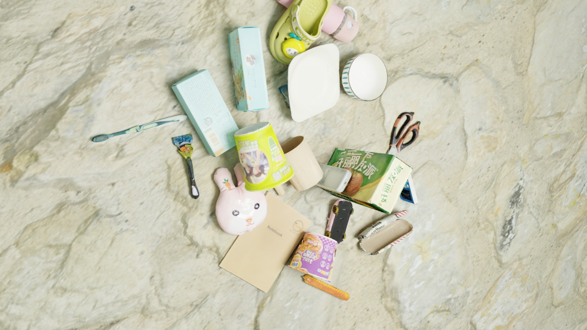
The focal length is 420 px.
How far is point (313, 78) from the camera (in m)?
0.96
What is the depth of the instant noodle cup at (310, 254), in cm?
102.2
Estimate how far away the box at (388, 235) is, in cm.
112.1
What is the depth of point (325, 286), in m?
1.08
